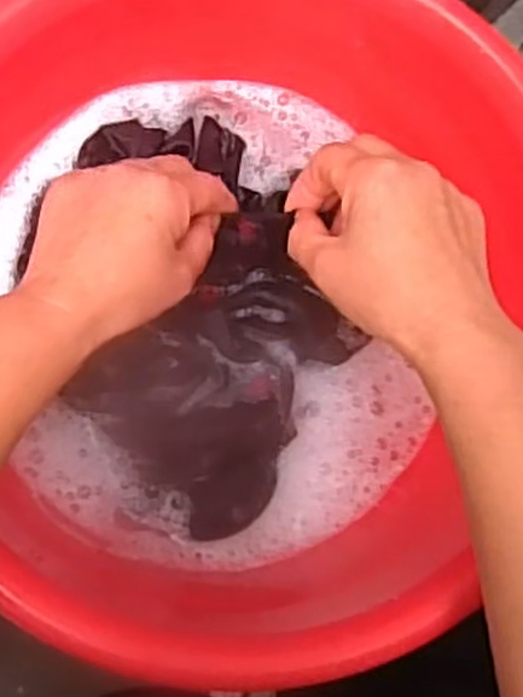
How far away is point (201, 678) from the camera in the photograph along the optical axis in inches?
15.57

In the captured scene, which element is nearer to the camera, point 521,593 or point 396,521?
point 521,593

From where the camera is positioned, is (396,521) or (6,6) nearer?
(6,6)

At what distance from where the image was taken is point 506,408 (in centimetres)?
35.3

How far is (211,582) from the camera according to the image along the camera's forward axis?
1.634 ft

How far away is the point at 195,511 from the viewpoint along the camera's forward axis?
503mm

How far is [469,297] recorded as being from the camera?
37.6 centimetres

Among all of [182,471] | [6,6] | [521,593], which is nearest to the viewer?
[521,593]

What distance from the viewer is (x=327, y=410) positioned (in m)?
0.528

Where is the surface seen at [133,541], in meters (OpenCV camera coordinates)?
(-0.075, 0.113, 0.503)

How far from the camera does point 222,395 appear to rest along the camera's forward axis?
0.495 m

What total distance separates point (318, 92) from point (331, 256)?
0.598 ft

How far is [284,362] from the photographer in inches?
20.23

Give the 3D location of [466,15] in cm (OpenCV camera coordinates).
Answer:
(10.2, -16.8, 44.7)

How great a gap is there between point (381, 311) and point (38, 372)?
0.493ft

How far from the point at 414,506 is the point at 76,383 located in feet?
0.687

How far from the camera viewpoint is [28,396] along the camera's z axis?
0.362m

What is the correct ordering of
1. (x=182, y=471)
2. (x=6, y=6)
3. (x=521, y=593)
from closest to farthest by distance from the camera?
(x=521, y=593), (x=6, y=6), (x=182, y=471)

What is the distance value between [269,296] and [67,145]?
0.496ft

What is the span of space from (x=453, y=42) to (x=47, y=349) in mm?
259

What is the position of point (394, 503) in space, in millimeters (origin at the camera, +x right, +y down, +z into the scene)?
(77, 91, 525)

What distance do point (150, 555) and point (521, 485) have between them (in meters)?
0.237
